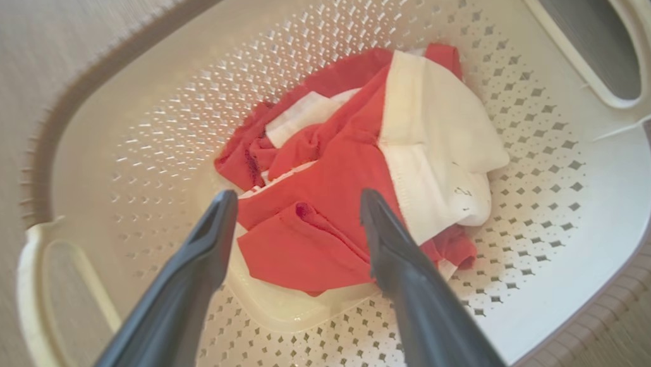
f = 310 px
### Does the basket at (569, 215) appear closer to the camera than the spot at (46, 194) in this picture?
no

